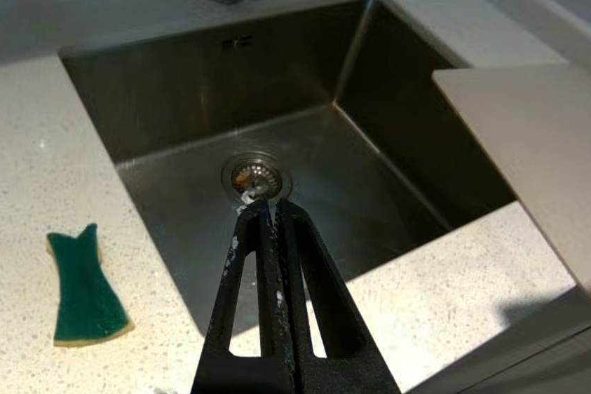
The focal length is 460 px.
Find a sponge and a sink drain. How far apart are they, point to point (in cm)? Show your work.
Sponge: pixel (94, 322), depth ≈ 33.5 cm
Sink drain: pixel (256, 179), depth ≈ 75.8 cm
Difference across the image ≈ 20.9 cm
Depth difference = 75.8 - 33.5 = 42.3 cm
Straight-line distance = √(difference across the image² + depth difference²) = √(20.9² + 42.3²) = 47.2 cm
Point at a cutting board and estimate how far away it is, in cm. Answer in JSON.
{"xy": [586, 167], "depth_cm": 54.1}
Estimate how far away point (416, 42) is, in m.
0.703
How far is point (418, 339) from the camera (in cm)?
38.8
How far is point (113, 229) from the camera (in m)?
0.399
